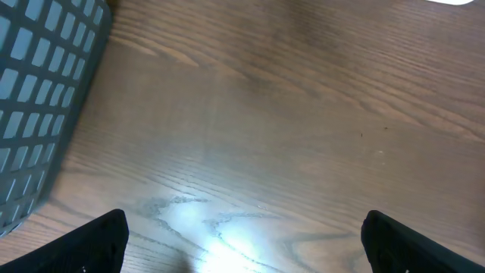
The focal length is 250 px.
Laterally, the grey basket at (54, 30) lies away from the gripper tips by 18.5 cm to the left.
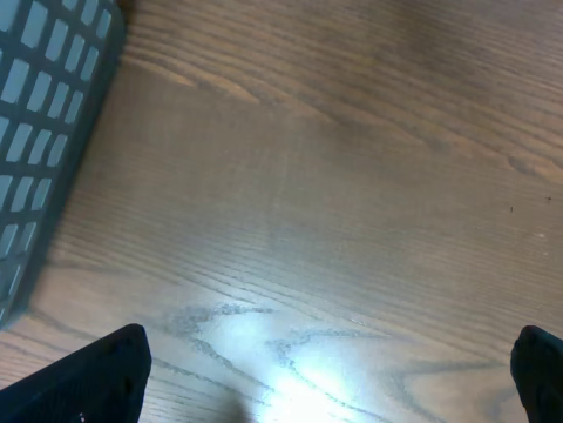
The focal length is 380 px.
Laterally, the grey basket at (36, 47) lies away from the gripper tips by 18.5 cm to the left.
